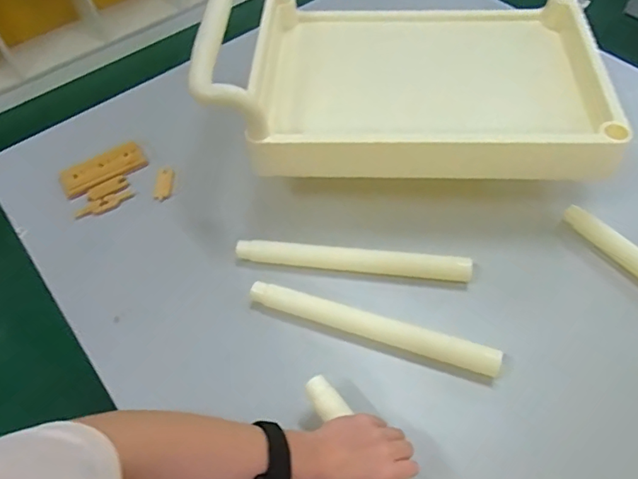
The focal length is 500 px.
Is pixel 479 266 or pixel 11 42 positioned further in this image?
pixel 11 42

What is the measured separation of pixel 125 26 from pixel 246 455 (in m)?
2.464

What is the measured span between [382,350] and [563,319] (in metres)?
0.226

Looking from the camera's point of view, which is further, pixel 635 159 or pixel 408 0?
pixel 408 0

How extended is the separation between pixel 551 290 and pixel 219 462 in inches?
17.97

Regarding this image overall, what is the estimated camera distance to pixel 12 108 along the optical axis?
227.2 centimetres

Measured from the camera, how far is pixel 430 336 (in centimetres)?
59.6

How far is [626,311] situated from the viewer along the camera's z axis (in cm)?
59.5

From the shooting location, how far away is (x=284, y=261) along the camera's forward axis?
0.684 m

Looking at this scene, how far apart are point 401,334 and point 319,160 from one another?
246mm

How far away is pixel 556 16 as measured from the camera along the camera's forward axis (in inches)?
30.80

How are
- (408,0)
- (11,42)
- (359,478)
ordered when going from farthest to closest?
(11,42) > (408,0) > (359,478)

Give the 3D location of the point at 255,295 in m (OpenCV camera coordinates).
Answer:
(-0.082, 0.072, 0.641)

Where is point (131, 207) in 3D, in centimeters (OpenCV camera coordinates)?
(-28.7, -4.9, 76.9)

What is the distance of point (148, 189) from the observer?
0.784 metres

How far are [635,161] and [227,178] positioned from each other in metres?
0.616

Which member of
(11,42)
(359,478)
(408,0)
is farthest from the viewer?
(11,42)

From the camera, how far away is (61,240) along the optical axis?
74.4cm

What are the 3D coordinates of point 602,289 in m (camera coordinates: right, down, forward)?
(0.344, 0.061, 0.610)

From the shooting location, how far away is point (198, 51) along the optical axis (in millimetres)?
629

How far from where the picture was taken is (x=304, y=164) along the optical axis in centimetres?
66.6

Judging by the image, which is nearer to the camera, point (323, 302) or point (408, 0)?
point (323, 302)

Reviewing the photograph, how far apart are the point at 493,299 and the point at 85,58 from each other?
2351mm
